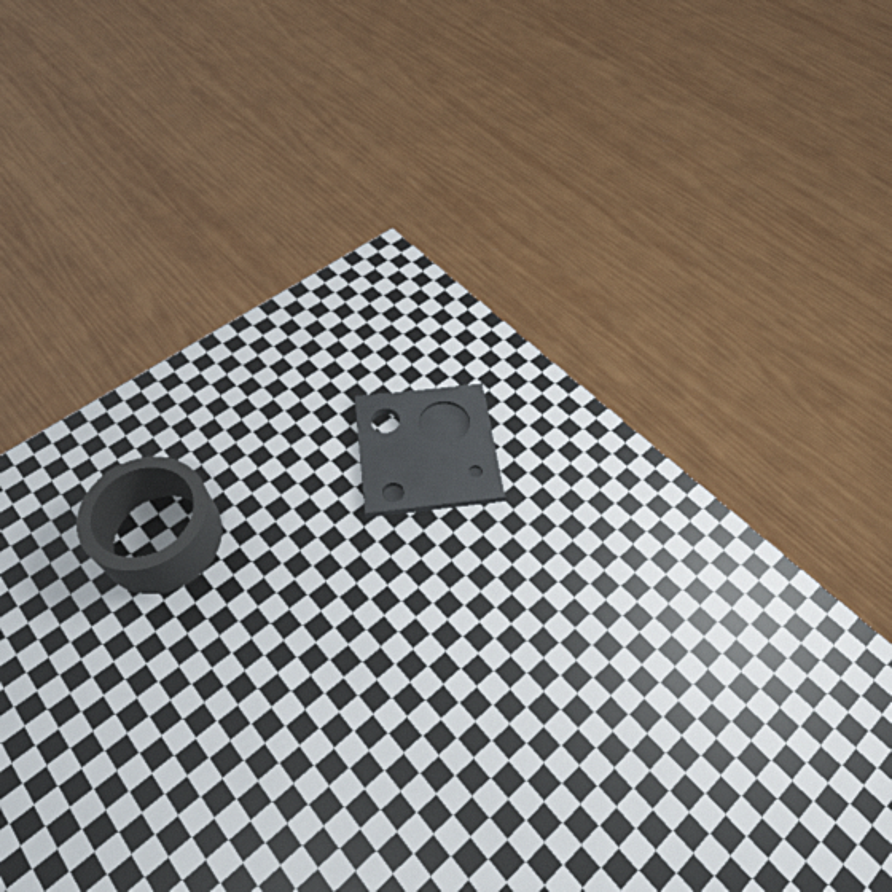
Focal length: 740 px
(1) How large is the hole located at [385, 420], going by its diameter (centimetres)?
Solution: 2.6
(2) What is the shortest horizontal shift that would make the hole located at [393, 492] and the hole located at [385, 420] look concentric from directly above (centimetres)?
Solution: 7.3
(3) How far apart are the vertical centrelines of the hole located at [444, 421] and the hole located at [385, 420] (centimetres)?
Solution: 5.2
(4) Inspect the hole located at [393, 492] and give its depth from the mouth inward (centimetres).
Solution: 0.6
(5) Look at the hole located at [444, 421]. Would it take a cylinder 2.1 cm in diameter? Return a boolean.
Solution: true
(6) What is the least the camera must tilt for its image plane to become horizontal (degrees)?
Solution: 32
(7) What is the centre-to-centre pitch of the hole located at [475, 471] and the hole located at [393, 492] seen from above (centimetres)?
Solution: 7.2
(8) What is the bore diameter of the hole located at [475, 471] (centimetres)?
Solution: 1.2
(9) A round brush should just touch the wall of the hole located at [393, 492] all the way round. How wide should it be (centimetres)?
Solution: 1.9
